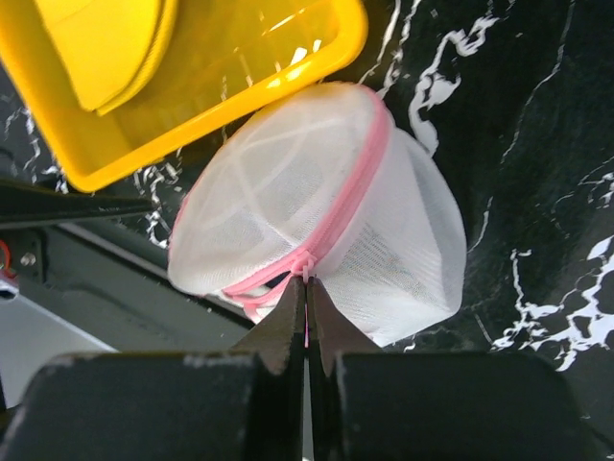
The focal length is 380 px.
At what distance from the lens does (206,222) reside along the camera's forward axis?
7.04 inches

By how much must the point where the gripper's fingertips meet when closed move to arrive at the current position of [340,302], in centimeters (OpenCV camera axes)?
(1.4, 1.0, 1.3)

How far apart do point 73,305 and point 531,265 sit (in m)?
0.472

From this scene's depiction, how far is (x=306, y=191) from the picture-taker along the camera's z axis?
0.156m

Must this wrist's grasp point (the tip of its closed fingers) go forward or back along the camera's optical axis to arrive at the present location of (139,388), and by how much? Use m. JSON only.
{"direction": "back", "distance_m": 0.117}

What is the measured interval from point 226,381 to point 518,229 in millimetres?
253

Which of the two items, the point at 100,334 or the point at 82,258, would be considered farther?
the point at 100,334

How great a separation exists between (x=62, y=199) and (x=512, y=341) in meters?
0.286

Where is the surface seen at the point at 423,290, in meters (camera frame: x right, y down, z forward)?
(0.052, 0.026, 0.173)

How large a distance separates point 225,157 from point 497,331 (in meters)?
0.223

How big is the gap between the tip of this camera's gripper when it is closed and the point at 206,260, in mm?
50

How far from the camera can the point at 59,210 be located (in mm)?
143

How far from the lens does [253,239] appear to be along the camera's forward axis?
0.157 metres

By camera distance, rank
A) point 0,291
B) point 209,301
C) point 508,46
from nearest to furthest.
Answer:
point 508,46, point 209,301, point 0,291

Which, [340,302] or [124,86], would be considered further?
[124,86]

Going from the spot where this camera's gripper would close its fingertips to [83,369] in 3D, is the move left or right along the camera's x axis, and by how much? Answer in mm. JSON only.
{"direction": "left", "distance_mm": 19}

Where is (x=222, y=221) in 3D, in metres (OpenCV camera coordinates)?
(-0.041, -0.006, 0.173)

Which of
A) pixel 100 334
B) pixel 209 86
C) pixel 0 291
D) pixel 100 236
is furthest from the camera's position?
pixel 0 291

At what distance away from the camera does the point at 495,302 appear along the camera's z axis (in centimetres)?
26.3

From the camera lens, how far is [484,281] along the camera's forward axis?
261mm

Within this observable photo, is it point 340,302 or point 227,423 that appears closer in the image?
point 227,423

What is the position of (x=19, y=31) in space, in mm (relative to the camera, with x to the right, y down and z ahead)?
(-208, -145, 266)

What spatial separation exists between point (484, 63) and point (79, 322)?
1.598ft

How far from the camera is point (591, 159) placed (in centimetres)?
21.5

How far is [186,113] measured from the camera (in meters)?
0.300

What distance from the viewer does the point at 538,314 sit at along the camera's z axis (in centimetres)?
25.5

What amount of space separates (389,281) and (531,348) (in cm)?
16.8
